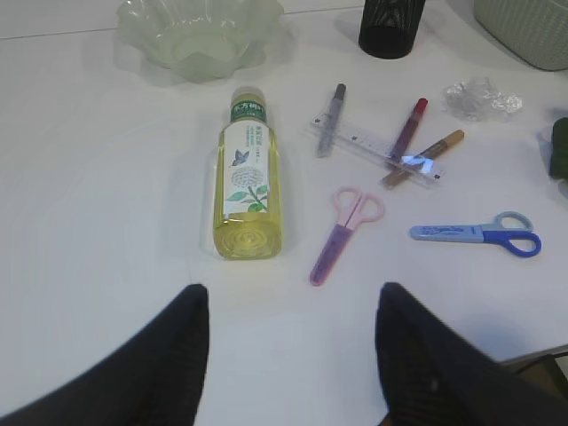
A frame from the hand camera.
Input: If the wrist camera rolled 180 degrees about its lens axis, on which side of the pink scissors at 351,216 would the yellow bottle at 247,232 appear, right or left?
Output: Right.
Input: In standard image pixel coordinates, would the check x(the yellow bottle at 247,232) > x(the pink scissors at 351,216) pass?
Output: No.
